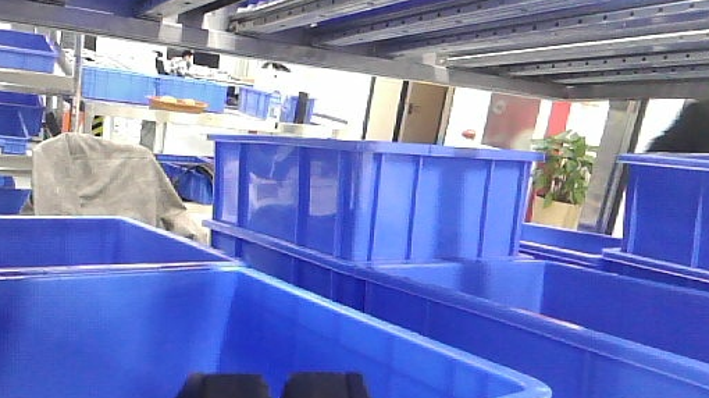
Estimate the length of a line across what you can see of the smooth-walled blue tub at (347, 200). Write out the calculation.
Physical size ≈ 48.2 cm
Edges: (216, 194), (523, 208)
Size in pixels = √((523 - 216)² + (208 - 194)²) = 307 px
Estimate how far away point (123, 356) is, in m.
0.684
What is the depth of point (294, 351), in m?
0.615
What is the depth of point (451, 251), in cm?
92.1
